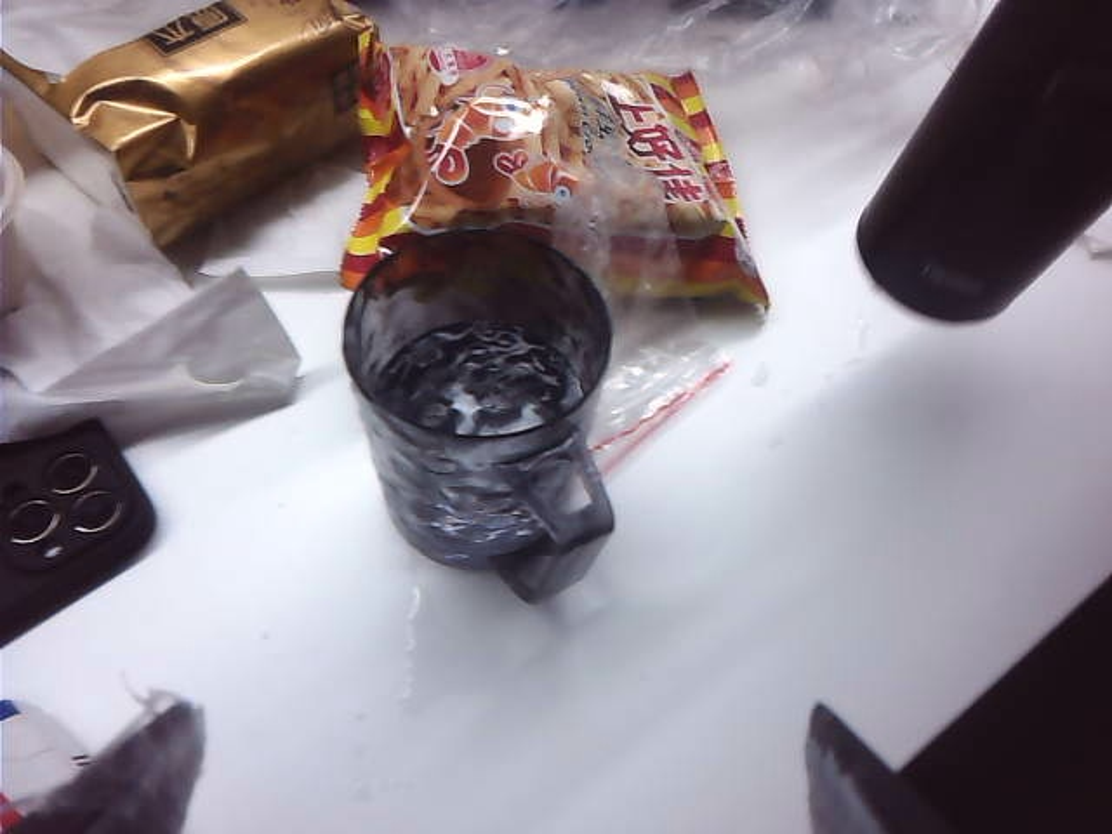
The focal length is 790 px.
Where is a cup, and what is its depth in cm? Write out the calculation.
Position in the image: (476, 330)
Edges: (475, 230), (479, 568)
Apparent size = √((479 - 475)² + (568 - 230)²) = 338 px
Physical size ≈ 11.6 cm
Depth = focal length × physical size / apparent size = 790 × 11.6 / 338 = 27.1 cm
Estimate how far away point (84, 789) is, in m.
0.080
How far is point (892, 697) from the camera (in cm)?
27.5
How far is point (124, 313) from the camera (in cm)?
32.1
